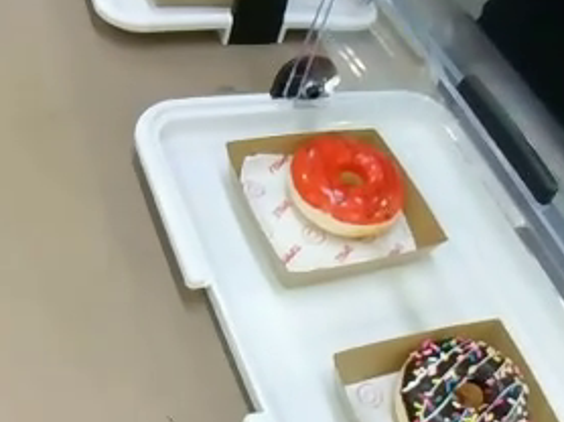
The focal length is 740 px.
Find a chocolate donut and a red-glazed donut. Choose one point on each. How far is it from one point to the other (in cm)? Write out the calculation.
Chocolate donut: at (463, 394), depth ≈ 48.3 cm
Red-glazed donut: at (347, 185), depth ≈ 57.0 cm
Offset across the image ≈ 16.7 cm
Depth offset = 57.0 - 48.3 = 8.7 cm
Total distance = √(offset across the image² + depth offset²) = √(16.7² + 8.7²) = 18.8 cm
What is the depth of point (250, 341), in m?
0.484
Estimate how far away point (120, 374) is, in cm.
44.8
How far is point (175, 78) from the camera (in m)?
0.636
